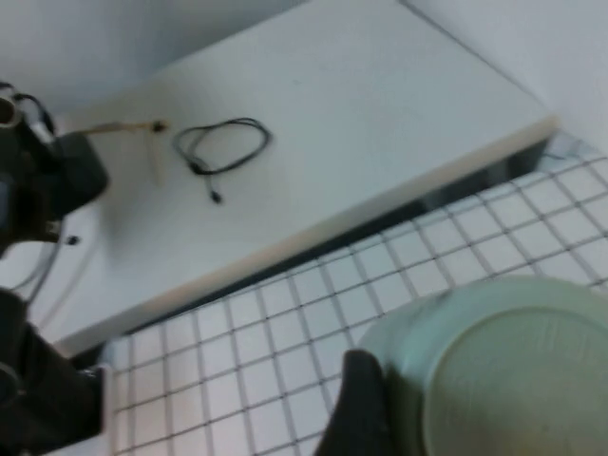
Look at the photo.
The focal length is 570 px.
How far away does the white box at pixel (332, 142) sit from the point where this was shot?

82.2 centimetres

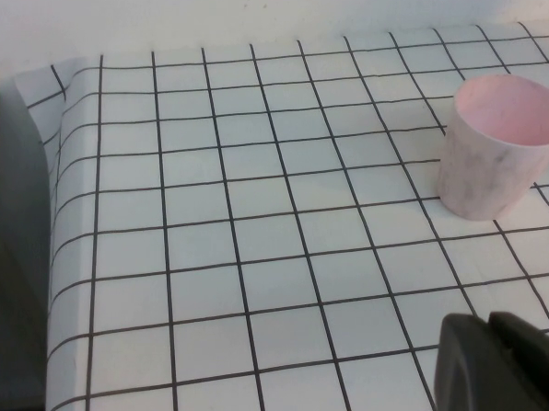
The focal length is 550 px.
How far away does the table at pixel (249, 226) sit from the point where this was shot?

42.2 centimetres

